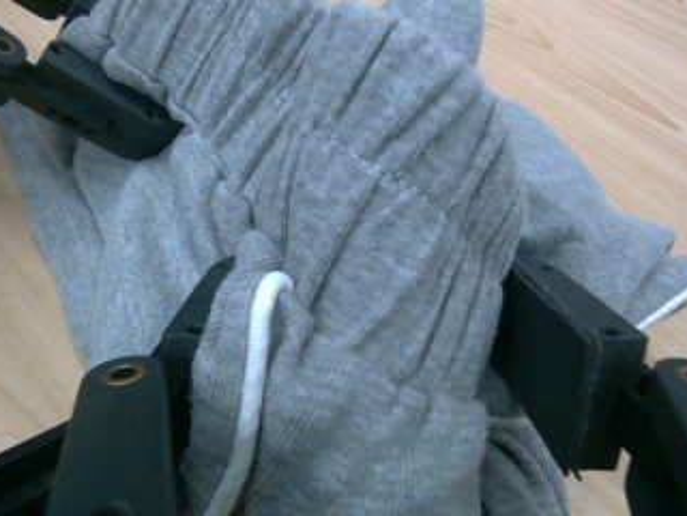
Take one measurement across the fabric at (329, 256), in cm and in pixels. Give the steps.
Actual size ≈ 18.6 cm
Edge pixels: (46, 256), (668, 256)
Size in pixels = 668 − 46 = 622 px
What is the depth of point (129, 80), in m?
0.116
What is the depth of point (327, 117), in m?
0.087
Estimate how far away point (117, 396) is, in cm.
6.1
